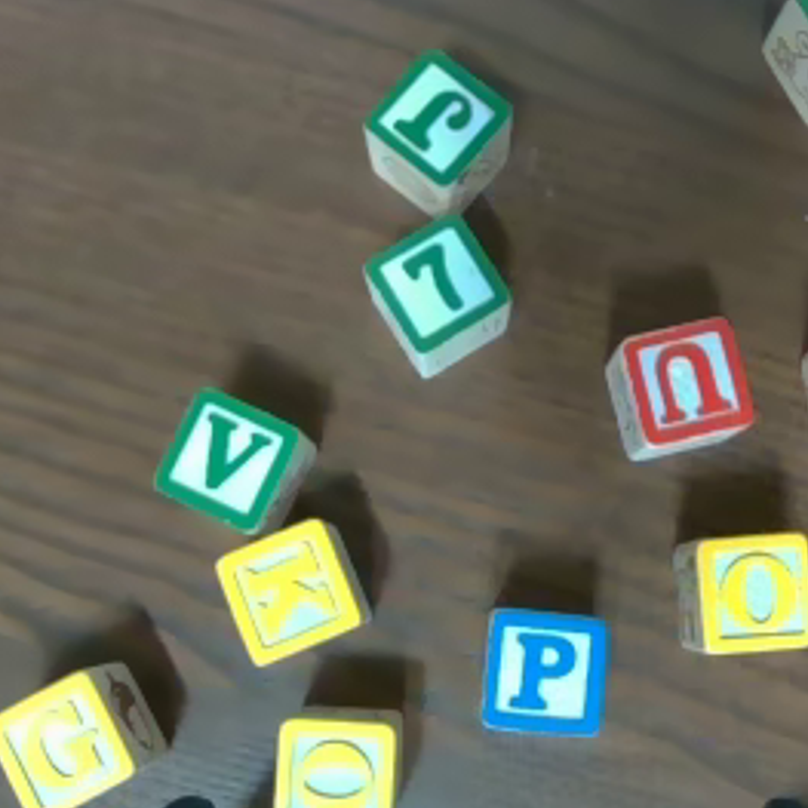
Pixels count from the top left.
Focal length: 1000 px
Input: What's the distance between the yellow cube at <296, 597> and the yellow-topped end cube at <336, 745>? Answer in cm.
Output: roughly 3.9 centimetres
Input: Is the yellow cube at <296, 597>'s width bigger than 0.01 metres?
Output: Yes
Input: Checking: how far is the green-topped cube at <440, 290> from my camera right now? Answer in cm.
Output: The green-topped cube at <440, 290> sits about 26.4 centimetres away.
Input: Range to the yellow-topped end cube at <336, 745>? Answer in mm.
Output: Depth: 254 millimetres.
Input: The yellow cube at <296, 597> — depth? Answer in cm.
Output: 25.7 centimetres, roughly.
